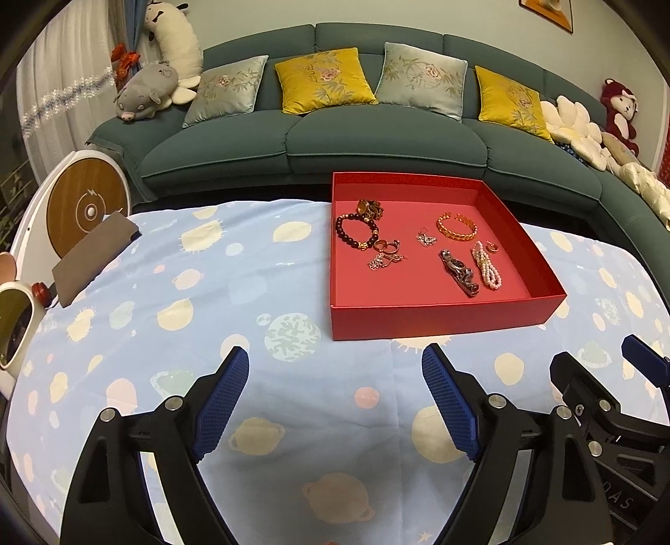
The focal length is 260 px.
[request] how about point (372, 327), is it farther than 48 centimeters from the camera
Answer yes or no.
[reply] no
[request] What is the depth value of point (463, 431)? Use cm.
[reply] approx. 6 centimeters
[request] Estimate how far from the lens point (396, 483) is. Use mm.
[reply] approx. 141 millimeters
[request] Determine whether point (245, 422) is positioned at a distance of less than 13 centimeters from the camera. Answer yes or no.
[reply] no
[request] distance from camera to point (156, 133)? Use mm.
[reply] approx. 864 millimeters
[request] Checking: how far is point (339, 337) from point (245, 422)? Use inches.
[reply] approx. 4 inches
